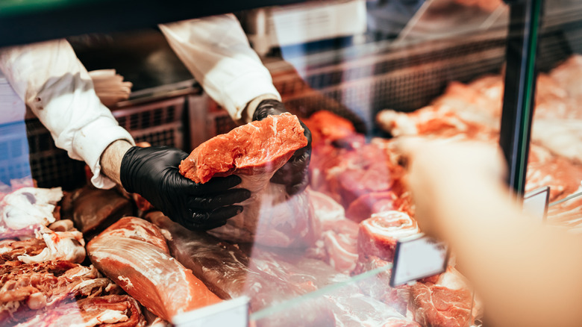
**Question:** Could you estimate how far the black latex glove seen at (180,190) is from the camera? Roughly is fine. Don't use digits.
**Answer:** nine hundred millimetres

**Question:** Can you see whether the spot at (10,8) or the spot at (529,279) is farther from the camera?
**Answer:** the spot at (529,279)

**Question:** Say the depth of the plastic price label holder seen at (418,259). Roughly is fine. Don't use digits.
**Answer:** nine hundred twenty-five millimetres

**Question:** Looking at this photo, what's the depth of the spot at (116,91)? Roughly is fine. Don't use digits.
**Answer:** one thousand one hundred thirty-one millimetres

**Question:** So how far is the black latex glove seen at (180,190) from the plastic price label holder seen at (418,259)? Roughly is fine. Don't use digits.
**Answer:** three hundred forty-two millimetres

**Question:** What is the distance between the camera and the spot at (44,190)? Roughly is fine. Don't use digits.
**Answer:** one thousand fifty-four millimetres

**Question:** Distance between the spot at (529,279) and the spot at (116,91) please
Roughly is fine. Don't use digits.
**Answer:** seven hundred eighteen millimetres

